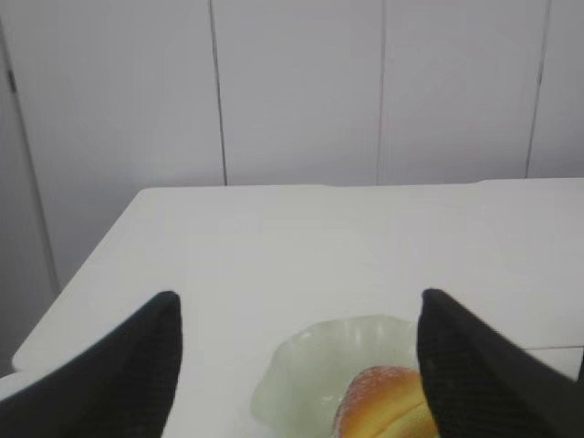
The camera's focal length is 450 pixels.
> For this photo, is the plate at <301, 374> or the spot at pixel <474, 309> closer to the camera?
plate at <301, 374>
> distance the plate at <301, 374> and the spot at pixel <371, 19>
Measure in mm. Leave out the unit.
729
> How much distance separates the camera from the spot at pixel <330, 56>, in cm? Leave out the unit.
90.9
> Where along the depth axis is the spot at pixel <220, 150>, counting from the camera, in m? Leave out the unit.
0.966
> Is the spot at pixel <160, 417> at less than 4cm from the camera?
No.
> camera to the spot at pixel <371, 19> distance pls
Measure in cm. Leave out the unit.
89.2
